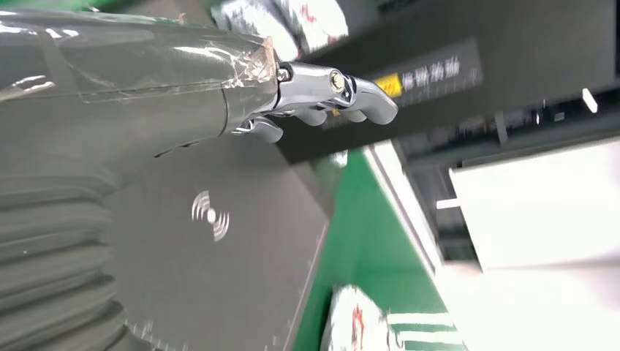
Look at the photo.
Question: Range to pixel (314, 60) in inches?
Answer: 13.9

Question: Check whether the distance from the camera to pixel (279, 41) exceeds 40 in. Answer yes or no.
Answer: no

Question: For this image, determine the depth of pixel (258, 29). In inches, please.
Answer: 18.0

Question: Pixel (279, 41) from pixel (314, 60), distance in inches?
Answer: 6.2

